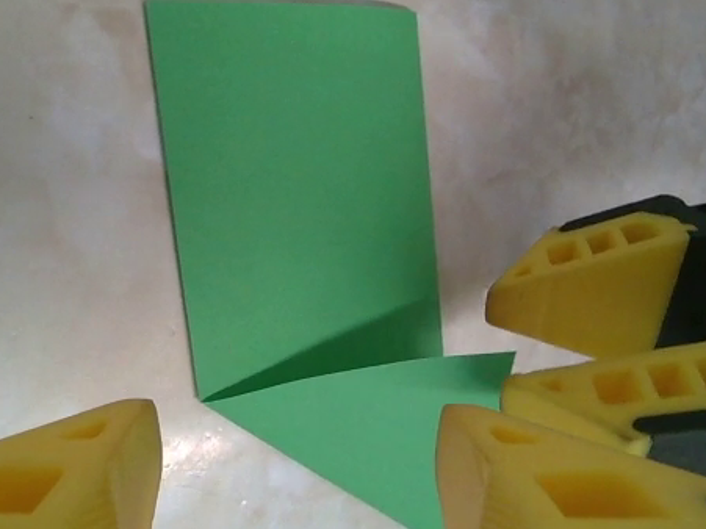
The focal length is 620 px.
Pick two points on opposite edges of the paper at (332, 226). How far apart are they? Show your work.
True size ~ 15.7 cm
Edges: (301, 4), (372, 504)
Size in the image = sqrt((372 - 301)**2 + (504 - 4)**2) = 505 px
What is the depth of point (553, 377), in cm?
16.2
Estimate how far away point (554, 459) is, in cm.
7.3
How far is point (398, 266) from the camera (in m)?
0.205
